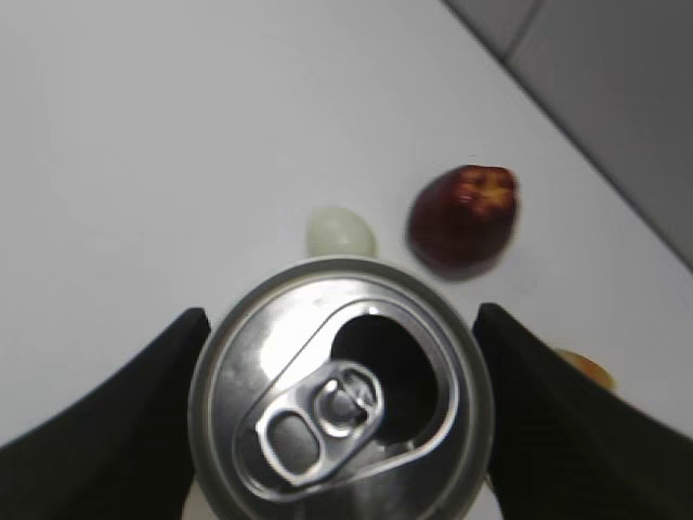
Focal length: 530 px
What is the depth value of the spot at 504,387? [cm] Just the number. 9.8
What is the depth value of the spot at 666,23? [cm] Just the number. 30.4
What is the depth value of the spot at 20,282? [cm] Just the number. 39.4
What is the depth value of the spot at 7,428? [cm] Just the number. 36.3
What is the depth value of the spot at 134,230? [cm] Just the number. 40.7
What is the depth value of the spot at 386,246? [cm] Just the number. 40.4
